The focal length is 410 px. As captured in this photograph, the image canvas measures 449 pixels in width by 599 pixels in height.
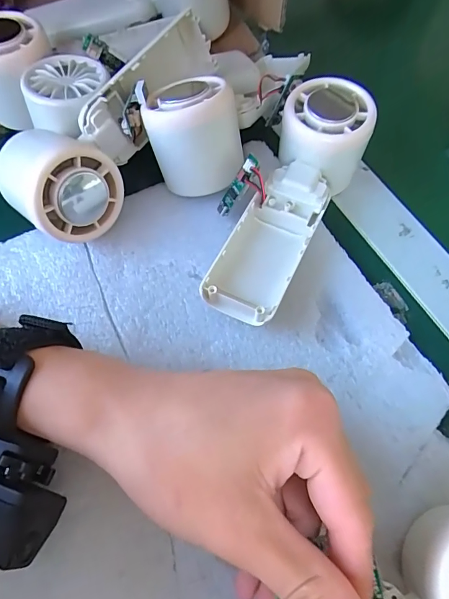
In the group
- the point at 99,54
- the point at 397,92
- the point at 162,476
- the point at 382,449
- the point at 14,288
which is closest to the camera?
the point at 162,476

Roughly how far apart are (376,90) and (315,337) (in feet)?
2.592

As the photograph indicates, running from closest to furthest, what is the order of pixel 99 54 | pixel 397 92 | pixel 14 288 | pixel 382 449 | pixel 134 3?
pixel 382 449
pixel 14 288
pixel 99 54
pixel 134 3
pixel 397 92

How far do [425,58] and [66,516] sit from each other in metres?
0.933

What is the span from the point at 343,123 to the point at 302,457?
0.197 metres

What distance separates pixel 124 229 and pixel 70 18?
0.648 ft

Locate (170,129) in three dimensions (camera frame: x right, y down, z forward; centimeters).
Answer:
(-3.0, -9.5, 23.0)

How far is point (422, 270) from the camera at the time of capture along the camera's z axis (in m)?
0.263

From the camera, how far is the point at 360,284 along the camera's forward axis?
247mm

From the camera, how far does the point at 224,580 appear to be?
182 mm

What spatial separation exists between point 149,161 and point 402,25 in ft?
3.905

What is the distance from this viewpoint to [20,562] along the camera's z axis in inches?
6.33

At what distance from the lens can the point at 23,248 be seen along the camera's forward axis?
254mm

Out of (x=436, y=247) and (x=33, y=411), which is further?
(x=436, y=247)

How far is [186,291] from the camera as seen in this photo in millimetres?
243

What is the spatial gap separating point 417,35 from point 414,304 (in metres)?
0.740

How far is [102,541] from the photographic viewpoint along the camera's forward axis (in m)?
0.186

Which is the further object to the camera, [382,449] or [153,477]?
[382,449]

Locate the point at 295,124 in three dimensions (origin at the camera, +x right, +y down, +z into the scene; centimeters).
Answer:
(4.4, -10.9, 25.5)

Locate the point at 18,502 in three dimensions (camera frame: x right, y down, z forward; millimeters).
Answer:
(-78, 77, 156)

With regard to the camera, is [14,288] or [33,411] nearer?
[33,411]

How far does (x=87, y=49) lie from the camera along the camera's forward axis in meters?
0.263

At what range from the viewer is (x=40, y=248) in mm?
252
